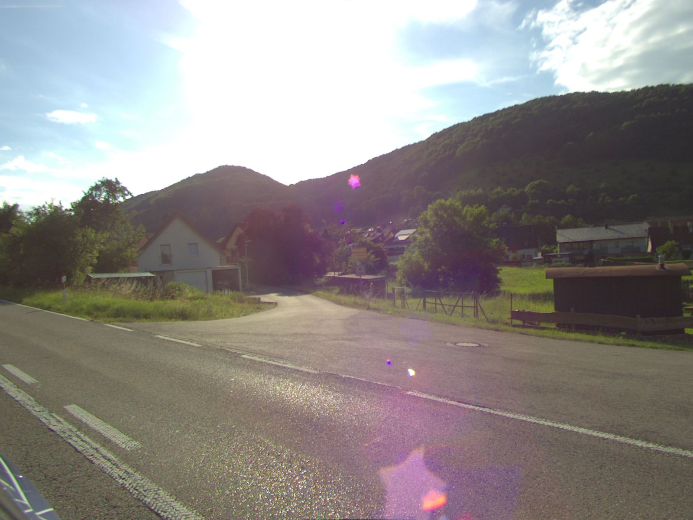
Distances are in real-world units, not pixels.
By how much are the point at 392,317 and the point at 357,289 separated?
57.9ft

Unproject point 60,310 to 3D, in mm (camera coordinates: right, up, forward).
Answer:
(-9540, -1651, 14573)

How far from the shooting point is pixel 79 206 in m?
28.4

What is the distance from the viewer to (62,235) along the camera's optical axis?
81.4ft

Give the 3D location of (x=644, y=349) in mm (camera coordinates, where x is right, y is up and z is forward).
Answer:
(6305, -1837, 9053)

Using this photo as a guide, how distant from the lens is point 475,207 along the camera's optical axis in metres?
40.8

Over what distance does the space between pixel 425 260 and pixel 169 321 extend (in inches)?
1086

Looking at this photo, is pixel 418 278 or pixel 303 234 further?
pixel 303 234

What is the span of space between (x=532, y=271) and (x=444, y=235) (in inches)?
1514

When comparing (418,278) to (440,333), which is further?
(418,278)

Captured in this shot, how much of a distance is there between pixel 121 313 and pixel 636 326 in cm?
1480

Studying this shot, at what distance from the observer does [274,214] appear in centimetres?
5632

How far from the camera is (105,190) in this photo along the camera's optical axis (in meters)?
31.5

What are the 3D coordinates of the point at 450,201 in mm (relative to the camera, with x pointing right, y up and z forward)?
(9884, 5393, 40706)

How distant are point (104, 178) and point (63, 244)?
335 inches

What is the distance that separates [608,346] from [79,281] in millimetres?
23072

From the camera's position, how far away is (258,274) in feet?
194

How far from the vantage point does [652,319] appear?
1127cm

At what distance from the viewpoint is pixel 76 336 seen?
9178 millimetres

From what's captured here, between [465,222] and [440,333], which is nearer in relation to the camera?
[440,333]

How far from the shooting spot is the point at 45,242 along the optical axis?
77.9 ft

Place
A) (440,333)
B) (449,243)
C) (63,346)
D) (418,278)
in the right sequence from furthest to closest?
(418,278), (449,243), (440,333), (63,346)

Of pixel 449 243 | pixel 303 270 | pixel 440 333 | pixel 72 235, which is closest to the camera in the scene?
pixel 440 333
